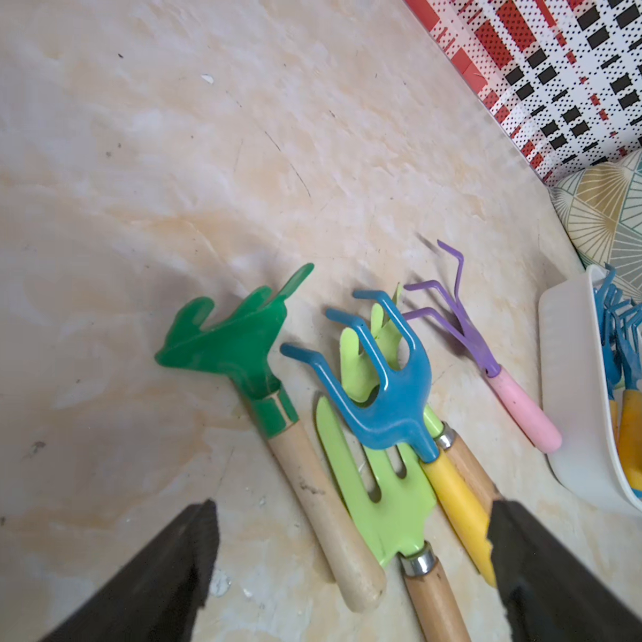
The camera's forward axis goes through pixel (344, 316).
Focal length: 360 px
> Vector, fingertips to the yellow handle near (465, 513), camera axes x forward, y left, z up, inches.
(5.4, -2.9, -2.7)
